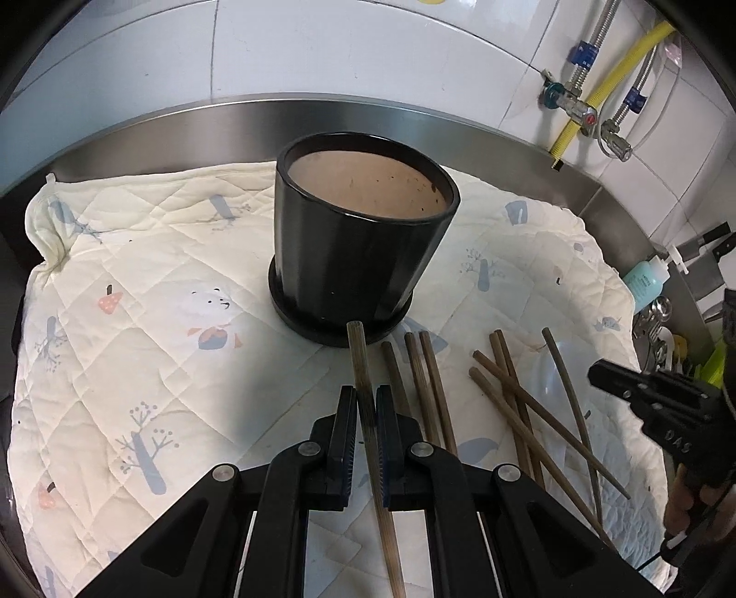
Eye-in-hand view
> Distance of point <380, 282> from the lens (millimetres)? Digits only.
151
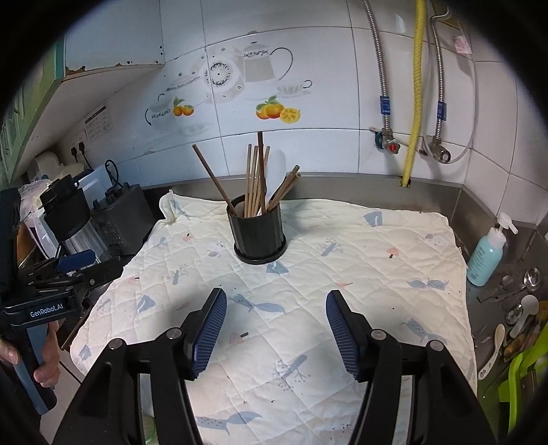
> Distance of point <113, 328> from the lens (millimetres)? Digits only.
308
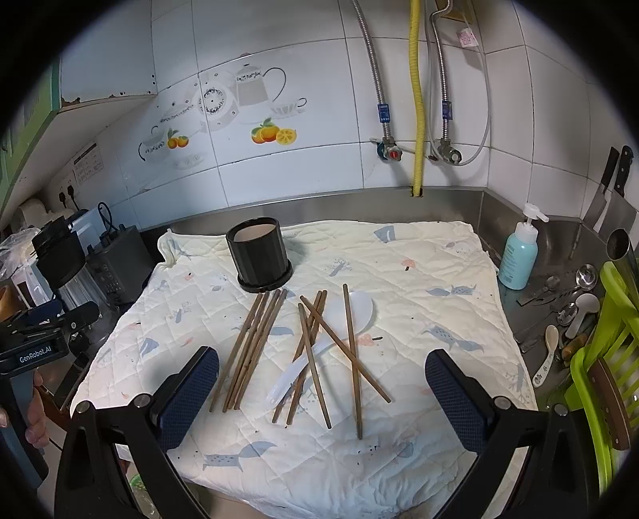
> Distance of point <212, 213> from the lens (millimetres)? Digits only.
555
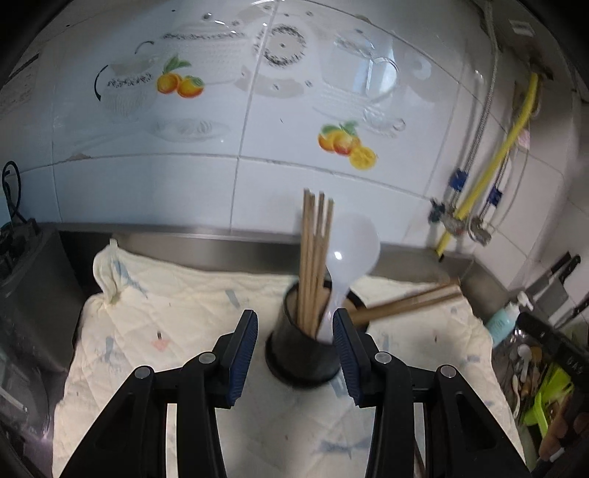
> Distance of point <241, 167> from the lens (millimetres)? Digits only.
283
